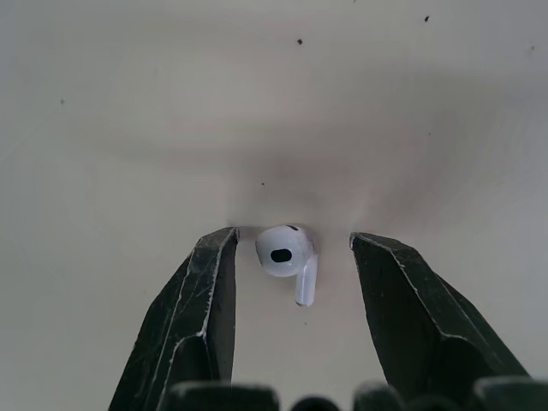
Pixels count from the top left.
Compute the depth of the point at [204, 199] in camera coordinates. (Unit: cm) Just the number. Answer: 10.6
Compute the depth of the point at [210, 241] in camera coordinates. (Unit: cm) Just the number. Answer: 8.7
Compute the depth of the point at [223, 80] in camera coordinates. (Unit: cm) Just the number. Answer: 9.4
Compute the depth of the point at [226, 82] in camera coordinates. (Unit: cm) Just the number. Answer: 9.4
Compute the depth of the point at [306, 276] in camera coordinates. (Unit: cm) Just the number. Answer: 10.5
Compute the depth of the point at [384, 239] in camera coordinates. (Unit: cm) Just the number. Answer: 9.2
Work out how far the point at [235, 198] is from the camera's viewpoint. (Unit: cm) Just the number. Answer: 10.6
How far do you reckon the point at [306, 276] is from the point at [235, 198], in cm? Just the number. Answer: 3.3
